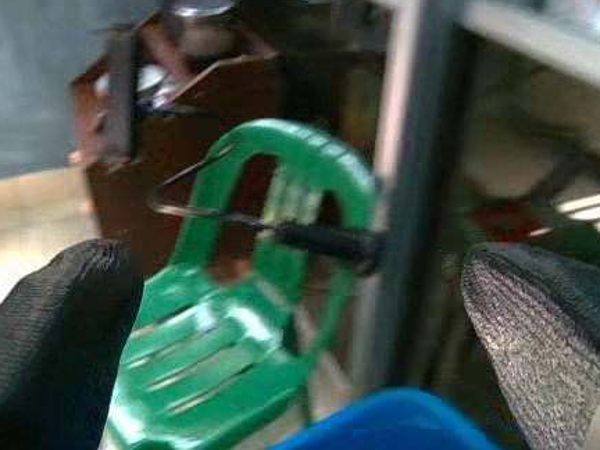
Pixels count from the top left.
Prompt: From this vantage point, how far off is point (207, 436)? Give it in cm.
Response: 69.8 cm.

Prompt: Camera distance of point (17, 340)? Give it in cm.
Response: 6.5 cm from the camera.

Prompt: What's the camera's distance to point (597, 439)? Give it in cm.
Response: Looks like 7.0 cm.

Prompt: So how far is point (478, 35) from point (597, 439)? Give it in cm.
Response: About 61.6 cm, straight-line.

Prompt: distance from camera to point (536, 53)? Give it in cm.
Response: I'd estimate 55.6 cm.

Prompt: What's the z-distance of point (478, 35) from the camera? Give it in cm.
Response: Point (478, 35) sits about 62.0 cm away.

